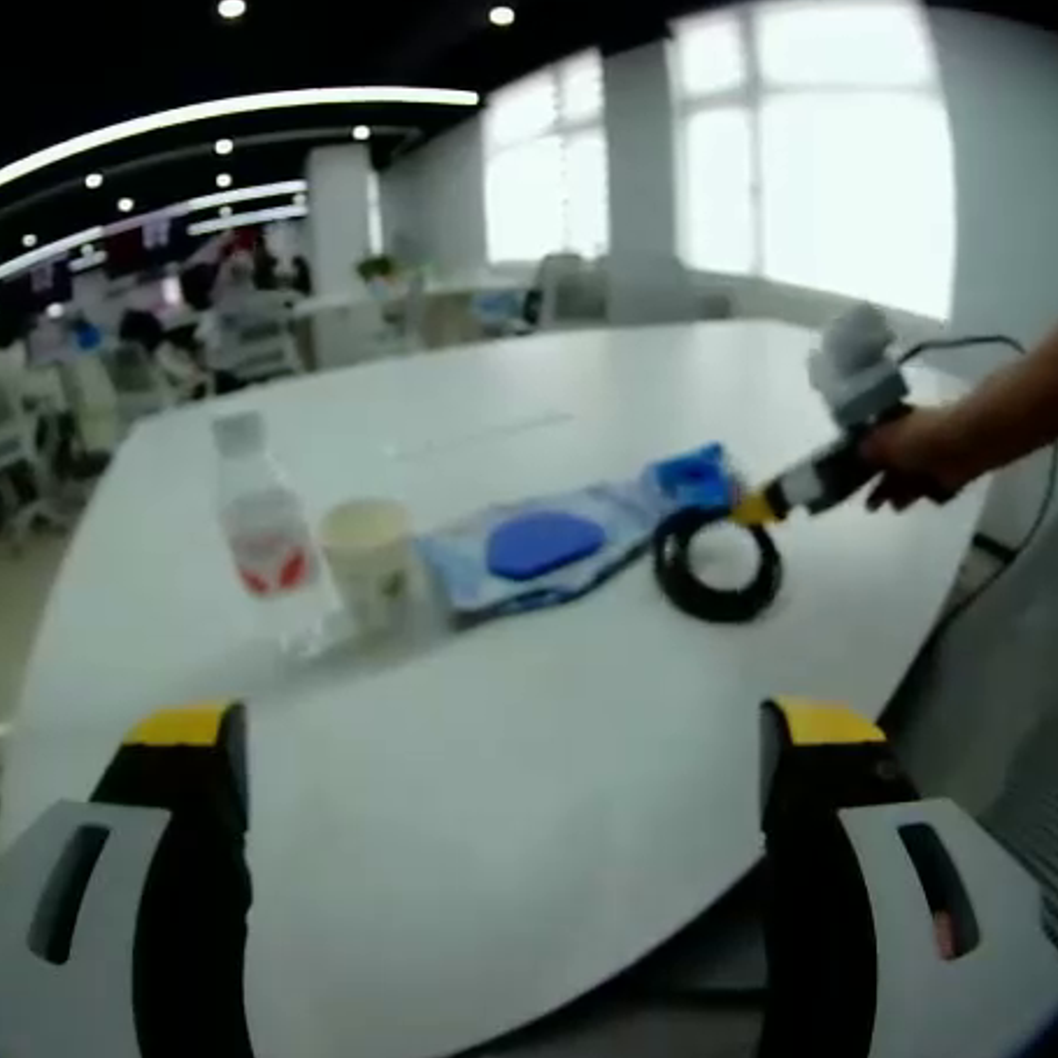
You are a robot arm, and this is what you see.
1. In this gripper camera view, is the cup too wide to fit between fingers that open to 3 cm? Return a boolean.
true
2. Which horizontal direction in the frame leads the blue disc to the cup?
left
